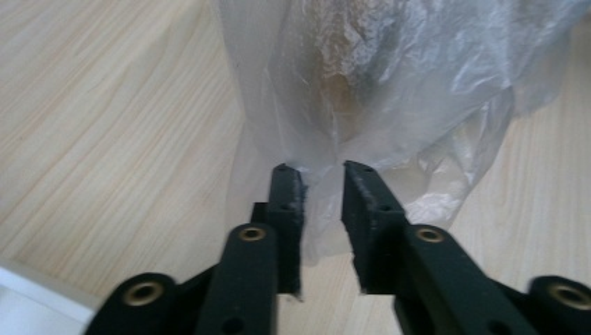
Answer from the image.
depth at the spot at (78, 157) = 21.3 centimetres
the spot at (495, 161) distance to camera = 22.4 centimetres
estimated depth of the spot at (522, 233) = 20.1 centimetres
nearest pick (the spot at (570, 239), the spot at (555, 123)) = the spot at (570, 239)
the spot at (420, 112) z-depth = 21.8 centimetres
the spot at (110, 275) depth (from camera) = 18.1 centimetres
